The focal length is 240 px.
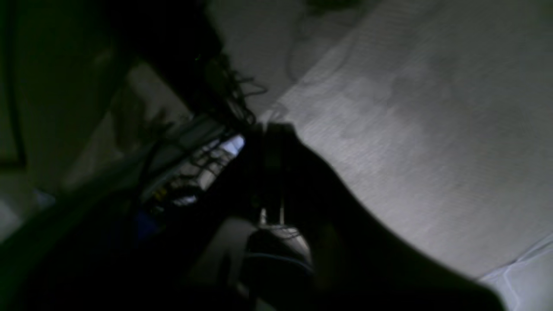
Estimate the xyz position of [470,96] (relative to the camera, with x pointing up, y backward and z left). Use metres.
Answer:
(0.057, -0.223, -0.184)

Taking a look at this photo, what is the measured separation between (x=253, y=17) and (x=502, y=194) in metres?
0.323

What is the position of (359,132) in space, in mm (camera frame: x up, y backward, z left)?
(25, -252, -89)

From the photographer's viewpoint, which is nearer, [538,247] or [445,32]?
[445,32]

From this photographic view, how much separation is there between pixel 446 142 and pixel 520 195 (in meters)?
0.111

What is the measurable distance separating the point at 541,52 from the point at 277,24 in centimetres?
23.1

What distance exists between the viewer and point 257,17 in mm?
216

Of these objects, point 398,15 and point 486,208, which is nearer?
point 398,15

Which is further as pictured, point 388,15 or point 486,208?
point 486,208

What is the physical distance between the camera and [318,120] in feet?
0.826

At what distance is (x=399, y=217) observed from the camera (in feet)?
0.949

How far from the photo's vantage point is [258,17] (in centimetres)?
21.6

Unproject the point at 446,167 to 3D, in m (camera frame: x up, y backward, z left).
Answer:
(-0.012, -0.255, -0.184)

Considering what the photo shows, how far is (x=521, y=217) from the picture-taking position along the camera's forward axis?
26.9 centimetres

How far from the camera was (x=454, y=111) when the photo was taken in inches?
9.06

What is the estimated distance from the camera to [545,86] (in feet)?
0.691

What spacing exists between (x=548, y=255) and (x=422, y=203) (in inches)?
7.03

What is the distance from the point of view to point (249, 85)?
24.5cm

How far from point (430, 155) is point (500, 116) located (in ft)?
0.228

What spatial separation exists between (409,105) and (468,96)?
53mm

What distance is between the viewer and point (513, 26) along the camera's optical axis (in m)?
0.195
